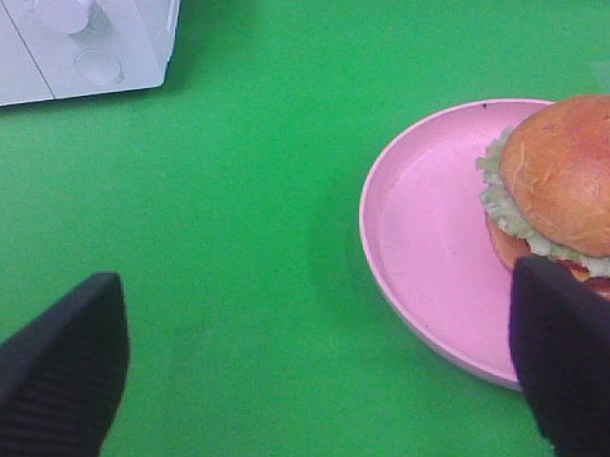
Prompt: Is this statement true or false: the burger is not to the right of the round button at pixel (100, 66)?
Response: false

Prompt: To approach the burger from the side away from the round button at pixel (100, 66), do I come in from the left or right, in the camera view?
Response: right

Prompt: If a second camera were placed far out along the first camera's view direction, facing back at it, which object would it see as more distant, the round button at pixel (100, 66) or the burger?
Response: the burger

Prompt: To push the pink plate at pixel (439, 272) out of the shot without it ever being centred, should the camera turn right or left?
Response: left

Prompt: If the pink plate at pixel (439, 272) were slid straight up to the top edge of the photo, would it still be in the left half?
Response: no

